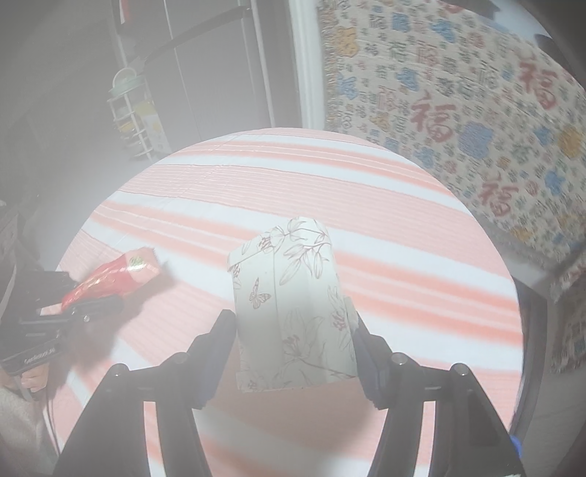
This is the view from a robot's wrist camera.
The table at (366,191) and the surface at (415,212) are 0.063 m apart.
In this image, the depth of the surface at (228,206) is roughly 0.246 m.
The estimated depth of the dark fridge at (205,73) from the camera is 0.578 m.
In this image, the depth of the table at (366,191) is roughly 0.244 m.
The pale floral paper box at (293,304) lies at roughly 0.106 m from the camera.
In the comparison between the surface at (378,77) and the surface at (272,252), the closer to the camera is the surface at (272,252).
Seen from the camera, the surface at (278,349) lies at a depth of 0.099 m.
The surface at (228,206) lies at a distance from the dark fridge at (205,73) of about 0.733 m.
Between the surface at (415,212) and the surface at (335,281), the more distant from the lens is the surface at (415,212).
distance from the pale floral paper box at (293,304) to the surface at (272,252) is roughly 0.034 m
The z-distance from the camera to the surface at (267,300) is 0.113 m.
